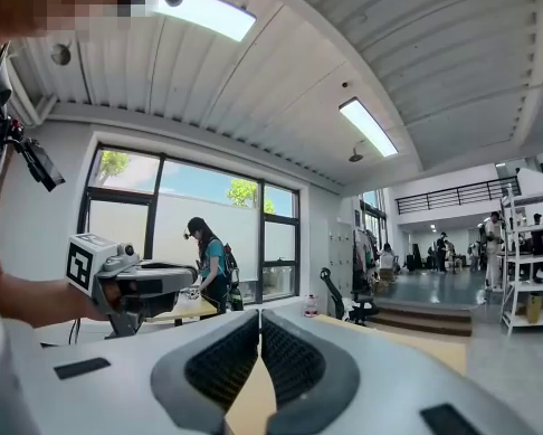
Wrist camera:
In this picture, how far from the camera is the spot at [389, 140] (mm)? 1672mm
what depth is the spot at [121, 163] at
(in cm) 172.3cm
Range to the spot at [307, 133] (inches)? 87.6in
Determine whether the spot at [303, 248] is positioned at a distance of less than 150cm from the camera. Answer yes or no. no
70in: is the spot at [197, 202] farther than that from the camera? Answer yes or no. yes
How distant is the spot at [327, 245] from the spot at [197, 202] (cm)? 217.9cm
